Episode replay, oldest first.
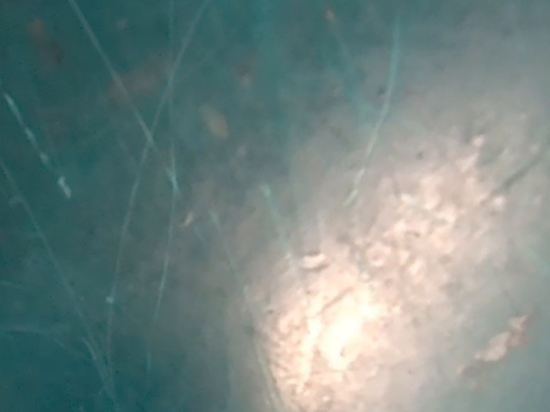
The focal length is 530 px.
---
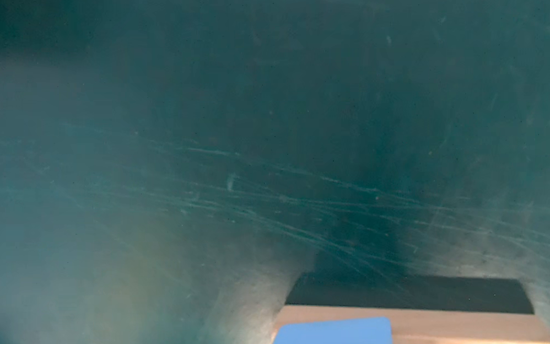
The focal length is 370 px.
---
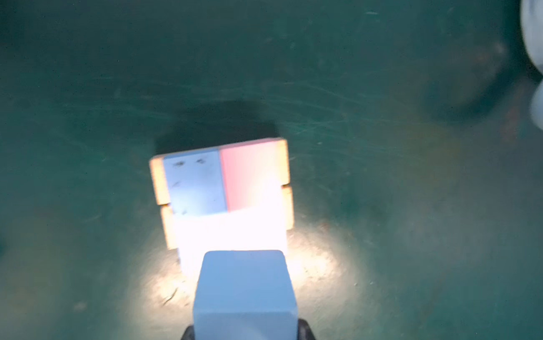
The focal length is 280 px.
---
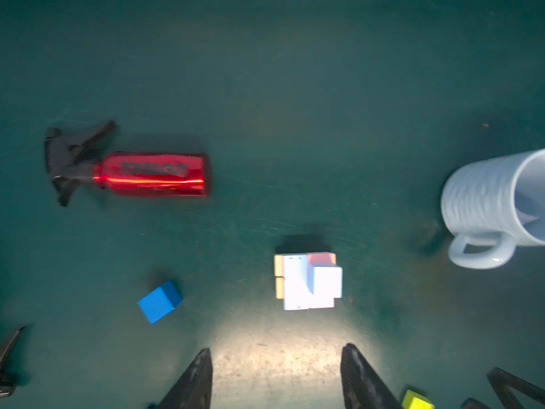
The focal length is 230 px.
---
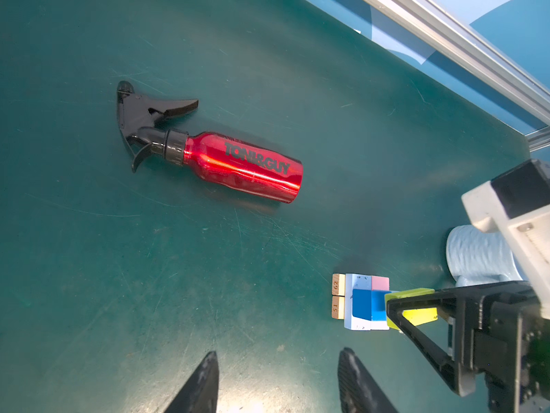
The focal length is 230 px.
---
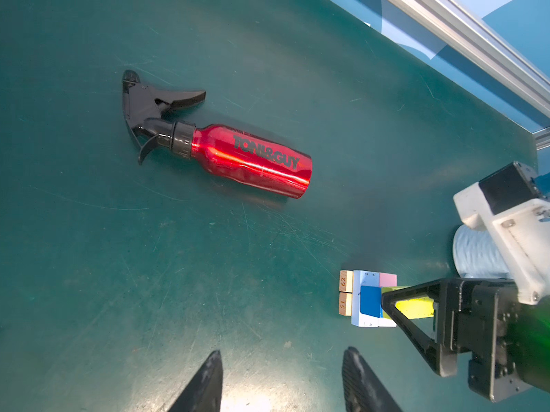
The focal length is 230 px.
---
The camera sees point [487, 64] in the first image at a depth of four inches.
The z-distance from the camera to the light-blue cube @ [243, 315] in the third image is three inches.
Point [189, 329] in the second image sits five inches from the camera.
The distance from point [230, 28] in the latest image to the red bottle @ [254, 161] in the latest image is seven inches.
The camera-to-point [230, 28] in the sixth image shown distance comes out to twelve inches.
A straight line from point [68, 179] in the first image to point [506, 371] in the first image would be three inches long.
